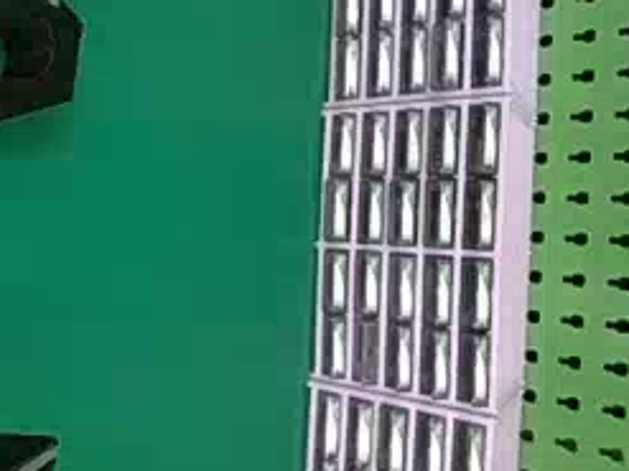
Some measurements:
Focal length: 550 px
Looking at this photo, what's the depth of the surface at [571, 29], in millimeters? About 663 millimeters from the camera.
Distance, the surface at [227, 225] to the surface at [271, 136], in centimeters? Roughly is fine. About 12 centimeters, straight-line.
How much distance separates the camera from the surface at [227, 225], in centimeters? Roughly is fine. Approximately 54 centimeters.
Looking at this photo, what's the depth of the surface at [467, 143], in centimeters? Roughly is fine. I'd say 57 centimeters.
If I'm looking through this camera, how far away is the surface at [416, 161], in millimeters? It's about 602 millimeters away.
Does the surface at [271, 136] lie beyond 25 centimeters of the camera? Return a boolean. true
